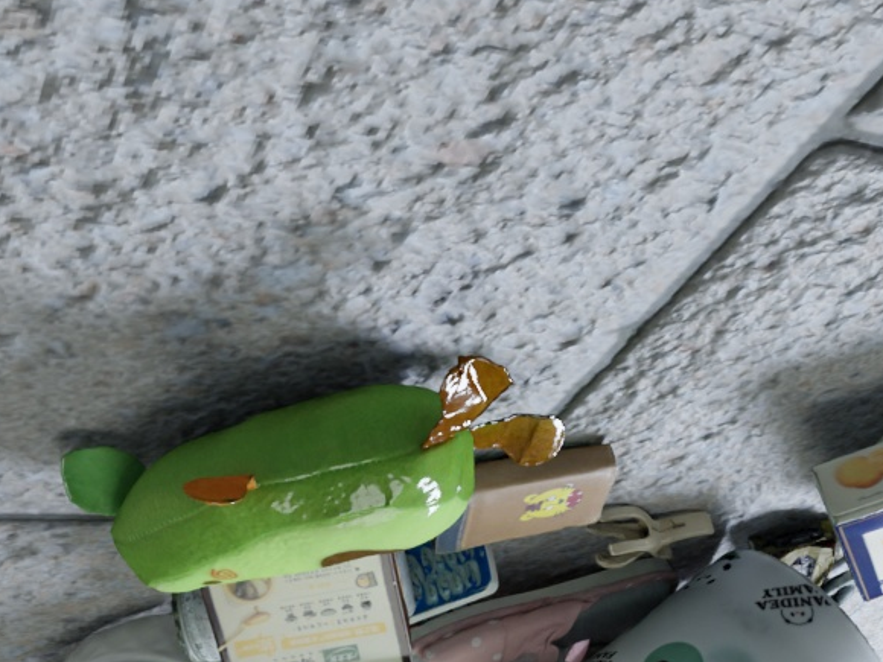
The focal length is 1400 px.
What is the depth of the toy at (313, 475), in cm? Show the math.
Edge pixels: (112, 539), (564, 427)
Real size ≈ 24.0 cm
Size in pixels = √((564 - 112)² + (539 - 427)²) = 466 px
Depth = focal length · real size / size in pixels = 1400 · 24.0 / 466 = 72.1 cm
